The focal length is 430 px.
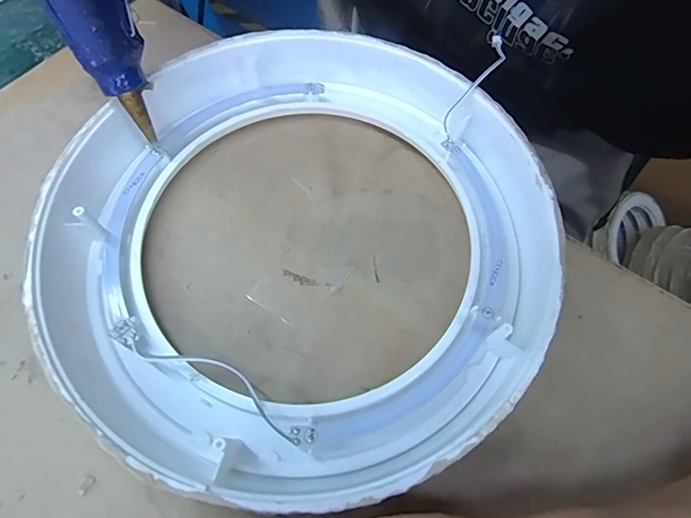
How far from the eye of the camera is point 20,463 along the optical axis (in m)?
0.172

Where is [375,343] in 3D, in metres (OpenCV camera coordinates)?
(0.013, 0.037, 0.193)

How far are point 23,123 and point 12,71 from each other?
0.042 m

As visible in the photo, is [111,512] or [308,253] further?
[308,253]

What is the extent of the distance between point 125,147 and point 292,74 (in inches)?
3.87

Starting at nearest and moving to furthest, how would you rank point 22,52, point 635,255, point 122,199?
1. point 122,199
2. point 22,52
3. point 635,255

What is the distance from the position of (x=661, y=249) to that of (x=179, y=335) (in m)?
0.964

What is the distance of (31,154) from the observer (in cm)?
23.2

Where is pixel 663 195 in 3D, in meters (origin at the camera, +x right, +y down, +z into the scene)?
(0.717, -0.144, 0.938)

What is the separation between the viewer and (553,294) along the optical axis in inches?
6.71

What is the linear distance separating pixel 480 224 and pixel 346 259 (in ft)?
0.222

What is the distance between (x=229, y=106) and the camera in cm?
23.1

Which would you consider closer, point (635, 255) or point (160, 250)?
point (160, 250)

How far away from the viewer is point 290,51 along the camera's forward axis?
234mm

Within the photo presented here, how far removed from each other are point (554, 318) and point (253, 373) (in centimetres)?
12.4

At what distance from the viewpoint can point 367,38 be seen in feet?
0.738

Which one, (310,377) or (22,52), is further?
(22,52)

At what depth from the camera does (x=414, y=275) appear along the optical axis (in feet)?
0.677

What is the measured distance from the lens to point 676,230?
2.806ft

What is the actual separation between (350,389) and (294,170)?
0.378 ft

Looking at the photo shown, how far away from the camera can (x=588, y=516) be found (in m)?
0.131

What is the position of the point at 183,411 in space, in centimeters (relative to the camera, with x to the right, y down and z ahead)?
(-6.4, 6.0, 17.8)

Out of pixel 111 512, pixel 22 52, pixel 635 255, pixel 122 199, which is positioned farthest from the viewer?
pixel 635 255
